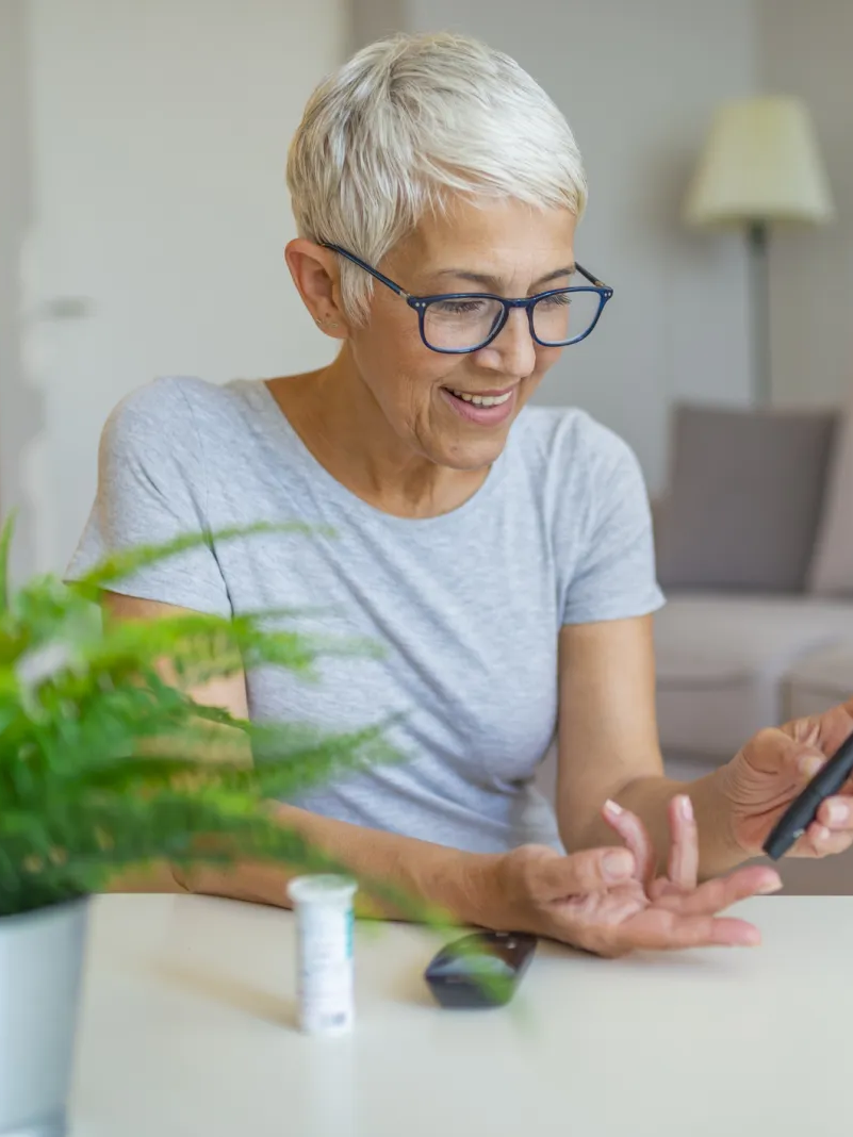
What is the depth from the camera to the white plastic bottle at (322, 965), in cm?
69.8
